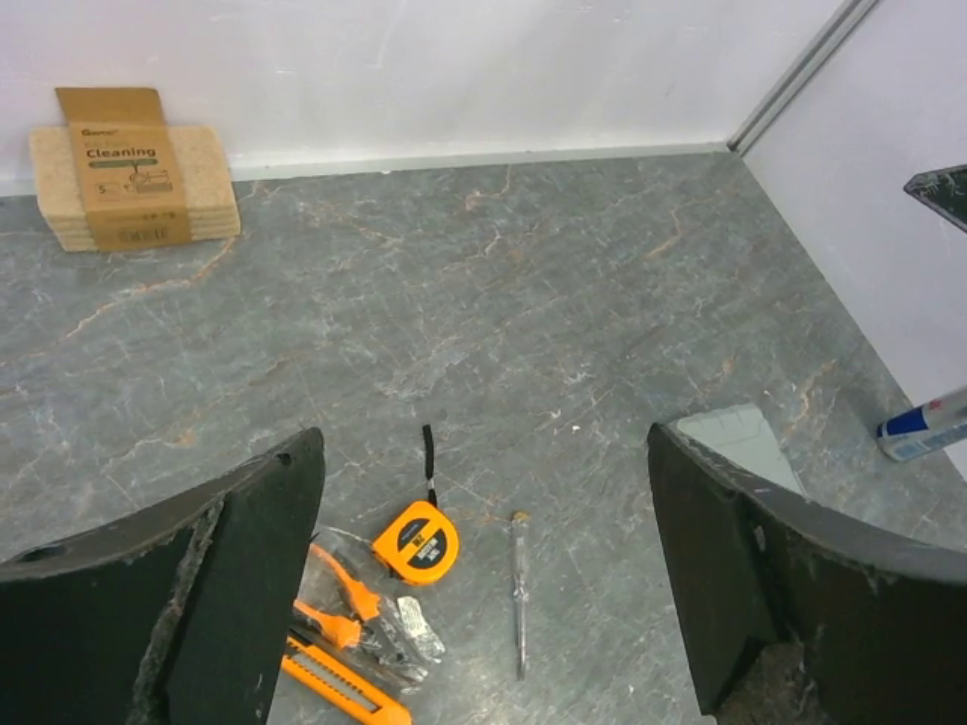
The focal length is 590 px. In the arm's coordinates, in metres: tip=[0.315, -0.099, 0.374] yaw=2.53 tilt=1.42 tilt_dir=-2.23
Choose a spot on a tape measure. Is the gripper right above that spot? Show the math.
Tape measure: at (417, 547)
Going straight down, the gripper lands at: (353, 624)
Offset right in the image: about 0.043 m
Offset up in the image: about 0.058 m
Image right, in the arm's axes = (cos(yaw), sin(yaw)) = (cos(2.53), sin(2.53)) = (-0.819, 0.574)
Image up, in the arm's axes = (-sin(yaw), cos(yaw)) = (-0.574, -0.819)
Move = offset right * image right + offset up * image up = 0.043 * (-0.819, 0.574) + 0.058 * (-0.574, -0.819) = (-0.069, -0.023) m
New position = tip + move = (0.315, -0.099) + (-0.069, -0.023) = (0.246, -0.122) m
Length of the move = sqrt((-0.069)^2 + (-0.023)^2) = 0.073 m
Lined up (within 0.02 m)? 0.073 >= 0.02, so no
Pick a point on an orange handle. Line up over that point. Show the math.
Orange handle: at (364, 603)
Going straight down, the gripper lands at: (353, 624)
Offset right in the image: about 0.007 m
Offset up in the image: about 0.015 m
Image right, in the arm's axes = (cos(yaw), sin(yaw)) = (cos(2.53), sin(2.53)) = (-0.819, 0.574)
Image up, in the arm's axes = (-sin(yaw), cos(yaw)) = (-0.574, -0.819)
Move = offset right * image right + offset up * image up = 0.007 * (-0.819, 0.574) + 0.015 * (-0.574, -0.819) = (-0.014, -0.008) m
New position = tip + move = (0.315, -0.099) + (-0.014, -0.008) = (0.301, -0.107) m
Length of the move = sqrt((-0.014)^2 + (-0.008)^2) = 0.016 m
Lined up before moving (within 0.02 m)? 0.016 < 0.02, so yes
